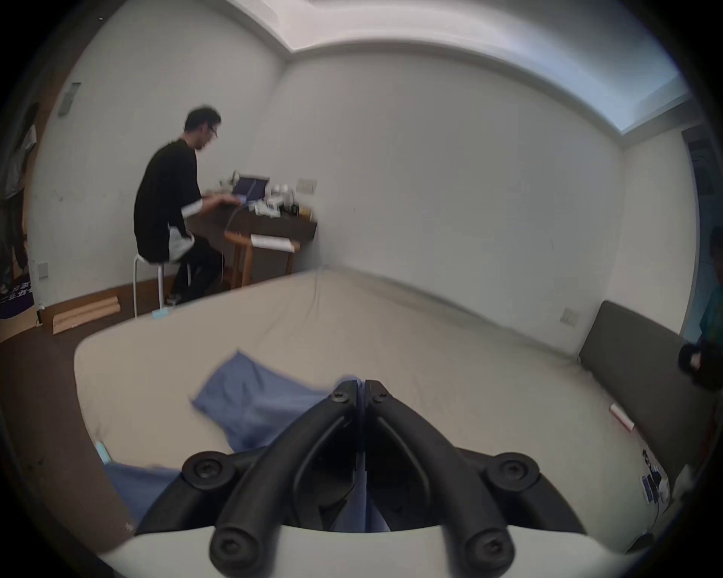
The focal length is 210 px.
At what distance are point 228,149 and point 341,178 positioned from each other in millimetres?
1067

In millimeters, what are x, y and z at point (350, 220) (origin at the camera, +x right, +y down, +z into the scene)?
(-78, -486, 1436)

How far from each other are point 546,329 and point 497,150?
128.2 centimetres

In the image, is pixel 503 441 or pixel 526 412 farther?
pixel 526 412

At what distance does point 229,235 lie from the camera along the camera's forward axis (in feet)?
3.13

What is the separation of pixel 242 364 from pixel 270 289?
449 mm

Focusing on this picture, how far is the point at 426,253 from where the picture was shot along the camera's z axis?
1.33 m

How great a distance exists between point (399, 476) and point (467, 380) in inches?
24.08

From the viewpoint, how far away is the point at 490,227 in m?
1.16

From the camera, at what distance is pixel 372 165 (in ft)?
4.28

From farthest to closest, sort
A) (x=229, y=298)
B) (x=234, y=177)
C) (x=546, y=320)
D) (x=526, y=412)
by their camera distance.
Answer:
(x=234, y=177)
(x=546, y=320)
(x=229, y=298)
(x=526, y=412)

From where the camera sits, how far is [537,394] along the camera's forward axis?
528 millimetres

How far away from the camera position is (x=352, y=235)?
1456 millimetres

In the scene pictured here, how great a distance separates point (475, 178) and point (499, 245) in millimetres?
460

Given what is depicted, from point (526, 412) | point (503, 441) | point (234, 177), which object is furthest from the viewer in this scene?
point (234, 177)

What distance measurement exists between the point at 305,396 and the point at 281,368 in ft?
0.37

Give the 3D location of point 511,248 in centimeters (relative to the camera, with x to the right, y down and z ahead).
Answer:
(96.2, -26.7, 114.0)

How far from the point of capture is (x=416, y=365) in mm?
574

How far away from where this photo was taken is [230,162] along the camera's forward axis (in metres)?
1.41

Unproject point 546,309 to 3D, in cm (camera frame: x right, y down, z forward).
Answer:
(128.4, 13.3, 111.7)

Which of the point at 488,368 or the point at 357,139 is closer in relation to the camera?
the point at 488,368

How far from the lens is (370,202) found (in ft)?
4.48

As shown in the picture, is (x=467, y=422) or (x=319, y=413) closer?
(x=319, y=413)
